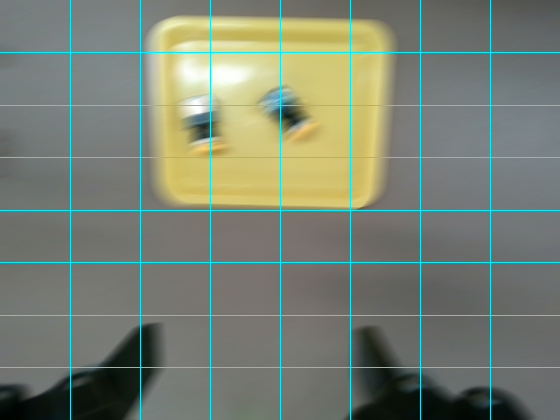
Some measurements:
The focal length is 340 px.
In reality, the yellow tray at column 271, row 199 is 0.338 meters wide.
